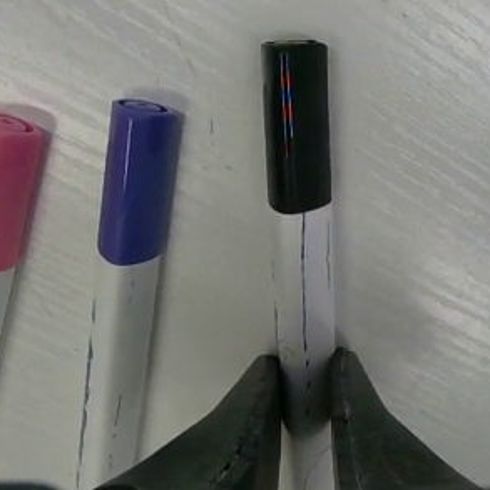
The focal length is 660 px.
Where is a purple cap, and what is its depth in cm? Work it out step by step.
Position in the image: (144, 131)
Edges: (128, 263), (148, 102)
Span in pixels = √((148 − 128)² + (263 − 102)²) = 162 px
Physical span ≈ 3.1 cm
Distance = focal length × physical span ÷ span in pixels = 660 × 3.1 ÷ 162 = 12.6 cm
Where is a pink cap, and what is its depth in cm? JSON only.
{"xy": [5, 159], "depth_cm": 12.2}
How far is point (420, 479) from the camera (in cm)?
7.9
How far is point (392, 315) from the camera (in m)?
0.14
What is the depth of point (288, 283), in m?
0.14
